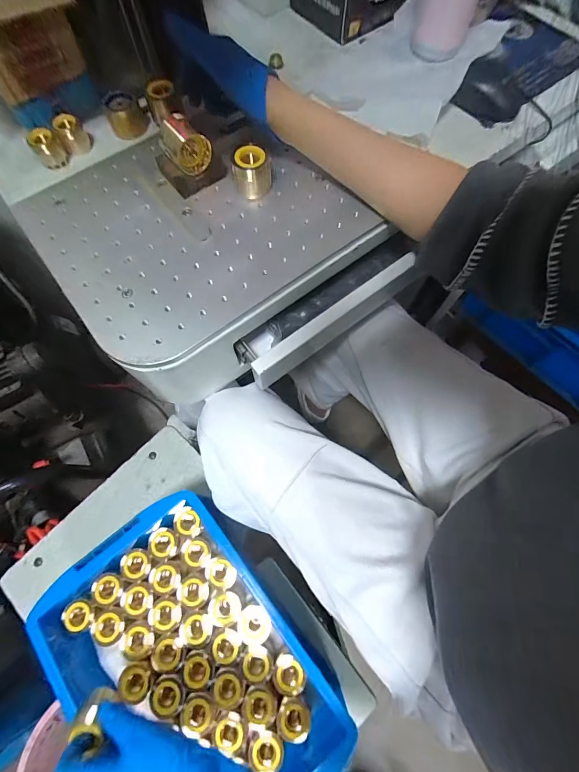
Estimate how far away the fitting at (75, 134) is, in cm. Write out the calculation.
Opposite edges: (59, 113), (87, 153)
True size ≈ 5.7 cm
Size in pixels = √((87 - 59)² + (153 - 113)²) = 49 px
Focal length ≈ 340 px
Distance from the camera = focal length · true size / size in pixels = 340 · 5.7 / 49 = 39.6 cm
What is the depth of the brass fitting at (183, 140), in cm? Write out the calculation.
Opposite edges: (161, 124), (208, 168)
True size ≈ 6.7 cm
Size in pixels = √((208 - 161)² + (168 - 124)²) = 64 px
Distance from the camera = focal length · true size / size in pixels = 340 · 6.7 / 64 = 35.6 cm
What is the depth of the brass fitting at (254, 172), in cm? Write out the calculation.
Opposite edges: (252, 144), (252, 200)
True size ≈ 6.1 cm
Size in pixels = 200 - 144 = 56 px
Distance from the camera = focal length · true size / size in pixels = 340 · 6.1 / 56 = 37.0 cm
